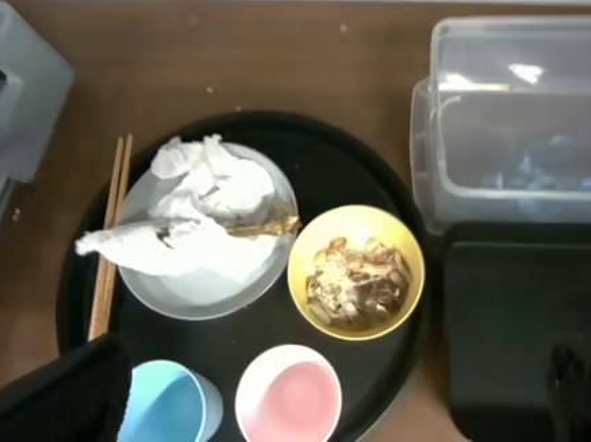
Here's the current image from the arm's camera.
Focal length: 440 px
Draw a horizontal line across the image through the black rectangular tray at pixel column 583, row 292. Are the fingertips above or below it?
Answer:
In the image, the fingertips are below the black rectangular tray at pixel column 583, row 292.
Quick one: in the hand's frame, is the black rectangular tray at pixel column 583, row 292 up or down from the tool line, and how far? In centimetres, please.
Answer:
Go 18.4 cm down.
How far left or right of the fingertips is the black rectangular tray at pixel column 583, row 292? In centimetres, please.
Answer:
From here, 23.5 cm to the right.
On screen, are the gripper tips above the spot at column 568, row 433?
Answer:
Yes.
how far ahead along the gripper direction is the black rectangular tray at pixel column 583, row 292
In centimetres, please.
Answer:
27.2 cm or so.
